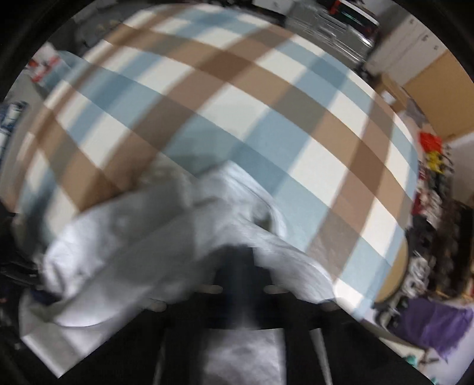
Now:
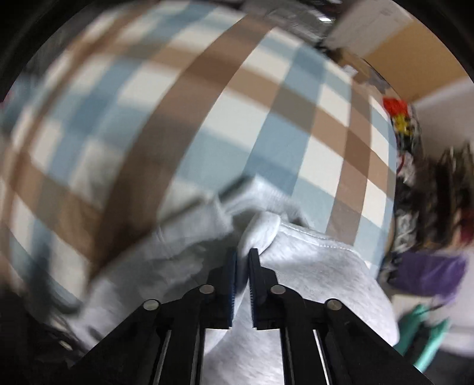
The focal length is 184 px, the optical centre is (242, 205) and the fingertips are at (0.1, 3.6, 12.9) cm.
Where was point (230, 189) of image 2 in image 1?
[203, 171]
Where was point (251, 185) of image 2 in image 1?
[220, 170]
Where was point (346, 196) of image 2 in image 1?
[345, 210]
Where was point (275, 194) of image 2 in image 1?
[247, 185]
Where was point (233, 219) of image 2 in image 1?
[193, 197]
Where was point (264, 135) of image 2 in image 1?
[261, 129]
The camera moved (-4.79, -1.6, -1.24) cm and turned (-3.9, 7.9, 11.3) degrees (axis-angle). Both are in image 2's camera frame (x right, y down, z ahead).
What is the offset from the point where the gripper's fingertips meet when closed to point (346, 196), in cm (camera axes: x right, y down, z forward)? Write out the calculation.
Match in image 1: (345, 210)
Lens distortion: too large to triangulate
Depth by eye ≈ 21.2 cm
Right of the camera ≈ 13.6 cm
Down from the camera ≈ -1.2 cm
Offset = (right, down, depth) - fingertips = (13.6, -1.2, 21.2) - (0.1, 3.6, 12.9) = (13.5, -4.8, 8.3) cm
Between the fingers? no
